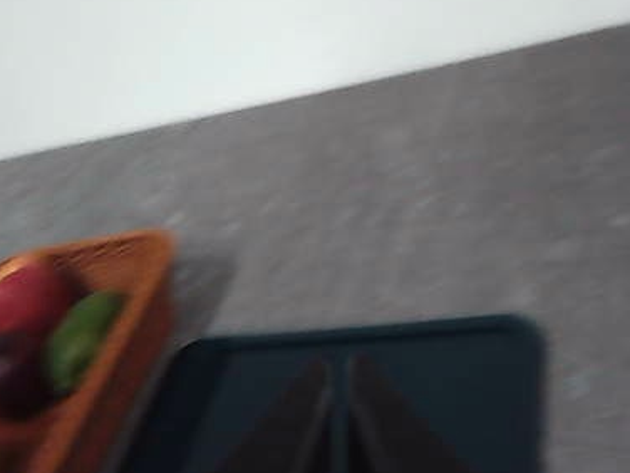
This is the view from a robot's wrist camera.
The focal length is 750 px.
Distance of point (98, 91) from the lens?
Approx. 91.3 centimeters.
point (260, 317) further from lens than the dark plate seen at (456, 388)
True or false?
True.
nearer the camera? point (86, 244) or point (163, 128)
Point (86, 244).
